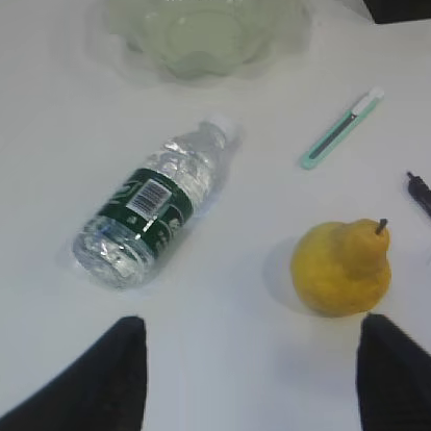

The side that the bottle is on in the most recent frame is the left.
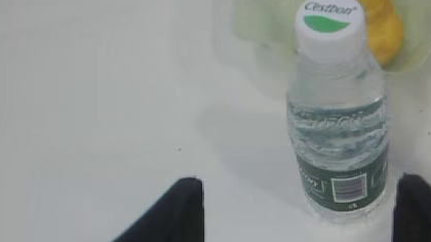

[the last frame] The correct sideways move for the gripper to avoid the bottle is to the left.
